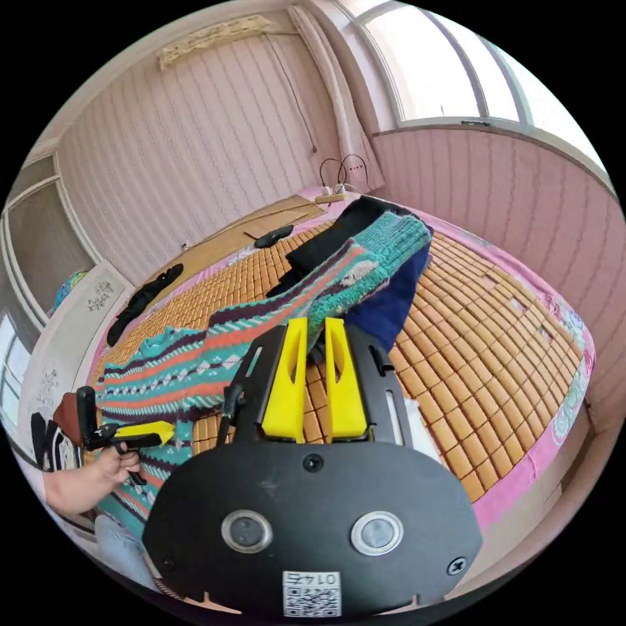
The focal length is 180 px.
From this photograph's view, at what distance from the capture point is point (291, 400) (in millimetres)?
69

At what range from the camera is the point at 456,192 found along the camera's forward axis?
28.22 inches

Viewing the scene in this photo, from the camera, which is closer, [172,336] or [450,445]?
[450,445]

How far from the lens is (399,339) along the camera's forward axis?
26.3 centimetres

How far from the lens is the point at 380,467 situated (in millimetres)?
41

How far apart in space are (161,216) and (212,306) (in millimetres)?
1471

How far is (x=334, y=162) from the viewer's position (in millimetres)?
1229

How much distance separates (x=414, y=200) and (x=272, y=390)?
157.8cm

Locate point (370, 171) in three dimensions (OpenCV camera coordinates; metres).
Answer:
(0.461, -1.188, 1.142)

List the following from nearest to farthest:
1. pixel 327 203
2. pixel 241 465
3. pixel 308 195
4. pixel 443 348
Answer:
pixel 241 465
pixel 443 348
pixel 327 203
pixel 308 195

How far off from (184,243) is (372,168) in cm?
174.3

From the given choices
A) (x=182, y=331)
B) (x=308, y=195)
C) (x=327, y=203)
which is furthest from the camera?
(x=308, y=195)

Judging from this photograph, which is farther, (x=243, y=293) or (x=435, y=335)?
(x=243, y=293)

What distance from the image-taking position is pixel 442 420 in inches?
6.59

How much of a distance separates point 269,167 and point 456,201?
139.5cm

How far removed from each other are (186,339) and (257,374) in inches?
17.59

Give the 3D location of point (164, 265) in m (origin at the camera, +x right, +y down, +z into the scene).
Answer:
(-1.416, -0.512, 1.365)

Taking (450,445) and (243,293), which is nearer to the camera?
(450,445)

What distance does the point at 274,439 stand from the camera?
0.188 feet

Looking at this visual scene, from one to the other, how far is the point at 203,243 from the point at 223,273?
0.878 metres

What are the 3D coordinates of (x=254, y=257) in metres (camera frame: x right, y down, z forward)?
(-0.211, -0.224, 0.625)

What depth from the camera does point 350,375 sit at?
0.255 feet

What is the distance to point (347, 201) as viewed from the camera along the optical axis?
0.753 metres
